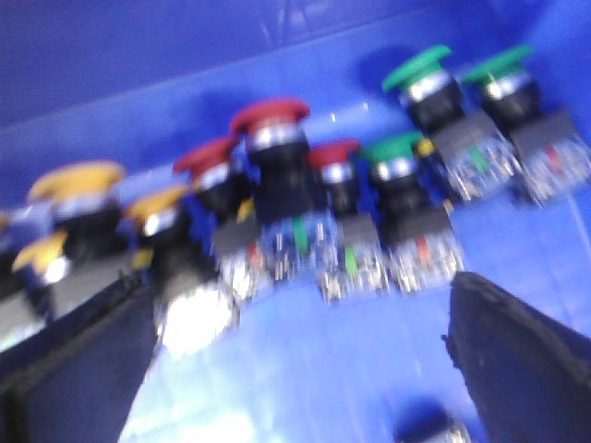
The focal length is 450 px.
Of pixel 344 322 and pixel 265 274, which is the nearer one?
pixel 265 274

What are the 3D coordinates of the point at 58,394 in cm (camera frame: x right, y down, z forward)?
(-3.8, 3.1, 7.4)

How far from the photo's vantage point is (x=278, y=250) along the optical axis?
18.5 centimetres

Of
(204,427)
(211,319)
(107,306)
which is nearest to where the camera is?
(107,306)

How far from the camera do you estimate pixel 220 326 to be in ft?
0.689

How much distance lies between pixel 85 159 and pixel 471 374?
206mm

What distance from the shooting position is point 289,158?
19.1 cm

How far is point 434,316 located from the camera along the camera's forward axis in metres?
0.238

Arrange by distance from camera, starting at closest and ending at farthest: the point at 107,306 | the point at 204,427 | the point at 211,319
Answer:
the point at 107,306
the point at 211,319
the point at 204,427

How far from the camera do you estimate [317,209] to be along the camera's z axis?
188 millimetres

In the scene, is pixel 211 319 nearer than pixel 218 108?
Yes

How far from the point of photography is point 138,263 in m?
0.186

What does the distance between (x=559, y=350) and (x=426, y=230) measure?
0.141 meters

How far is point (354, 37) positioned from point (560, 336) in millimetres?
202

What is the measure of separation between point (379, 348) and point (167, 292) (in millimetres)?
111

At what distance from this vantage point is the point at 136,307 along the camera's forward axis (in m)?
0.104

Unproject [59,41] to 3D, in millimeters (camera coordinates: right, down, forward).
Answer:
(-90, -61, 175)

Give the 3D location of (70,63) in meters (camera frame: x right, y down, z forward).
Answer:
(-0.094, -0.058, 0.192)

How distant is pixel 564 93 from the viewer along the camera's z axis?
23.3cm

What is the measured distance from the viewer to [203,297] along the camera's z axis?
0.209 m

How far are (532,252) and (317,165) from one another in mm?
127

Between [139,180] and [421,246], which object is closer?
[421,246]

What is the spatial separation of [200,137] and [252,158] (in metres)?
0.057
